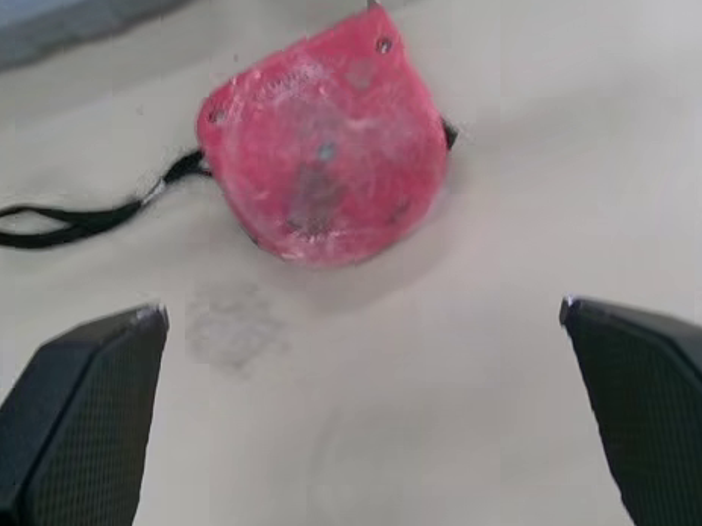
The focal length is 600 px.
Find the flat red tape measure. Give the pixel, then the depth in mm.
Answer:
(322,153), 152 mm

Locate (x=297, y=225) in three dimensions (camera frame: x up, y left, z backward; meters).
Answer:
(0.010, 0.014, -0.152)

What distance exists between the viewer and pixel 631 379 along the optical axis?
84 millimetres

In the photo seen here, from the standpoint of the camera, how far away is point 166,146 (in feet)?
0.55

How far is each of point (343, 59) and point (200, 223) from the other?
59mm

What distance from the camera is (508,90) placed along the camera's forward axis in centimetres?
17.3

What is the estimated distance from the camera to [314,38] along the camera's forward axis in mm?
157

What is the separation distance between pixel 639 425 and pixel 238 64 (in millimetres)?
139

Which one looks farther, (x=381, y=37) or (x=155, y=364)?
(x=381, y=37)

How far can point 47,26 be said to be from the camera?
0.15 metres

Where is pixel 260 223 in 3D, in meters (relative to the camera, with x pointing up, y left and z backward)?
(0.010, 0.023, -0.152)

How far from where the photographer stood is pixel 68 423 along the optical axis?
0.199 feet

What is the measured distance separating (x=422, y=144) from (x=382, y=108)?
0.044 ft

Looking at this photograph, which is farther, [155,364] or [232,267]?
[232,267]

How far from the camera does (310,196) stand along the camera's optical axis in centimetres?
15.1

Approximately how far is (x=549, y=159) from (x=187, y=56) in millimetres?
107

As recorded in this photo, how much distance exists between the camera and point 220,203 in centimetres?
16.8
